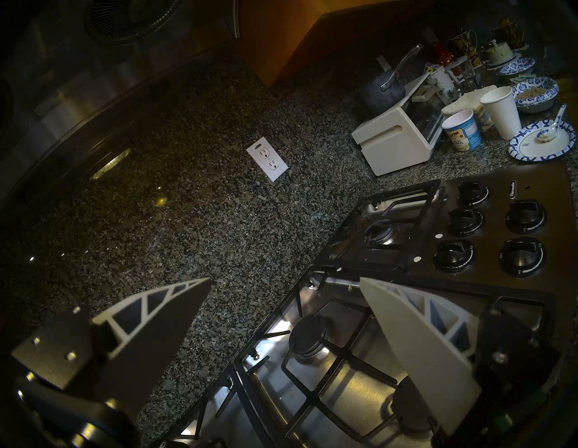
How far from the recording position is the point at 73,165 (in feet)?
1.262

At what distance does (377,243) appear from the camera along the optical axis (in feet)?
1.544

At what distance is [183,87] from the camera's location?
509 mm

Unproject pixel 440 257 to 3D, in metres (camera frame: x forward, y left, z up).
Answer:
(0.316, -0.241, -0.054)

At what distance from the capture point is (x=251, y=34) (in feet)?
1.677

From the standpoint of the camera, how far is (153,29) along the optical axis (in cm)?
34.9

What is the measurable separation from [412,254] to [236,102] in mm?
558

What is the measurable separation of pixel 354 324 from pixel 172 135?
0.548 m

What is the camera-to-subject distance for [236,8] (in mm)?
457

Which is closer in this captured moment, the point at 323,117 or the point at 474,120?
the point at 474,120

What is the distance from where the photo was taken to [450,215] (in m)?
0.352

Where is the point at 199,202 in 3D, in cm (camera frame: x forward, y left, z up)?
(51.3, 20.2, 4.7)

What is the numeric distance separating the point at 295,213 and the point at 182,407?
572 mm

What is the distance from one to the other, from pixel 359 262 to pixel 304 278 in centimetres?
15.4

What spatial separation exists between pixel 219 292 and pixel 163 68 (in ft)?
1.784

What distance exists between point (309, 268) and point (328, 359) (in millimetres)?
267

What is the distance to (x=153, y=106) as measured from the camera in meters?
0.473

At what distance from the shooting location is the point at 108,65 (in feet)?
1.101

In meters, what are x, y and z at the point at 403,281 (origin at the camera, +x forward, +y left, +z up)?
(0.338, -0.190, -0.095)

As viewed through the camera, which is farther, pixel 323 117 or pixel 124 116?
pixel 323 117

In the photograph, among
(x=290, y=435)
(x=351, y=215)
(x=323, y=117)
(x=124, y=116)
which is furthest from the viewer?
(x=323, y=117)

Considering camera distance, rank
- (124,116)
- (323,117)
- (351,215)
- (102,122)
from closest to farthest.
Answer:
(102,122) < (124,116) < (351,215) < (323,117)

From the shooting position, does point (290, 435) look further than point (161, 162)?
No
